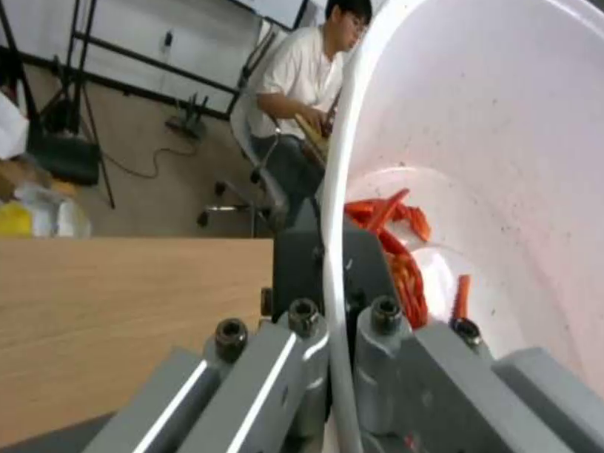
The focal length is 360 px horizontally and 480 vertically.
How far is point column 127, row 100 from where the picture was taken?
(A) 0.9 m (B) 1.9 m (C) 1.3 m (D) 2.7 m
(D) 2.7 m
How far does point column 437, row 178 lie from the point of view of this shot?
(A) 0.4 m (B) 0.2 m (C) 1.0 m (D) 0.6 m
(B) 0.2 m
Need depth of point column 117, row 51 from the camera.
(A) 2.3 m (B) 1.5 m
(A) 2.3 m
nearer the camera? point column 124, row 89 or point column 38, row 244
(A) point column 38, row 244 (B) point column 124, row 89
(A) point column 38, row 244
Please report the distance between the lens and point column 150, row 190.
(A) 1.1 m (B) 2.2 m
(B) 2.2 m
Quick one: depth of point column 467, row 224?
(A) 0.4 m (B) 0.2 m
(B) 0.2 m
I'm wondering how far point column 467, row 224 is from point column 124, row 89.
(A) 5.8 m (B) 3.0 m
(B) 3.0 m
